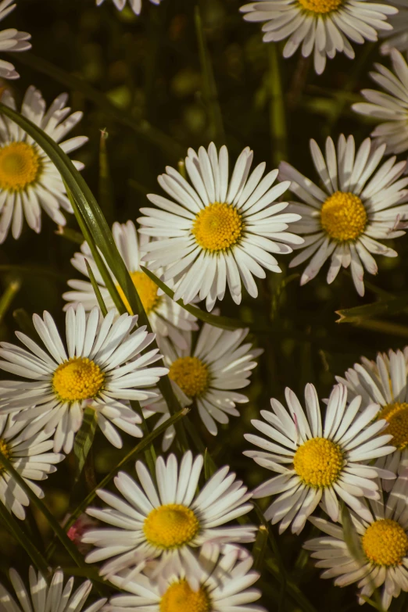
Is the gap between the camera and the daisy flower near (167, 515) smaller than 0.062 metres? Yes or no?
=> no
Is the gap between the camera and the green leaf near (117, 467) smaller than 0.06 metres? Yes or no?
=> no
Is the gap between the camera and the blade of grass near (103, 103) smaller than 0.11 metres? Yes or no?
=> no
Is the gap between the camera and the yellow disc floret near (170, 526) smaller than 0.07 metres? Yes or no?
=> no
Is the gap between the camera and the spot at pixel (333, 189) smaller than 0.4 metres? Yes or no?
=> yes
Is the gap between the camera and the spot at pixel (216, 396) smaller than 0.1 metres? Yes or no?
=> no
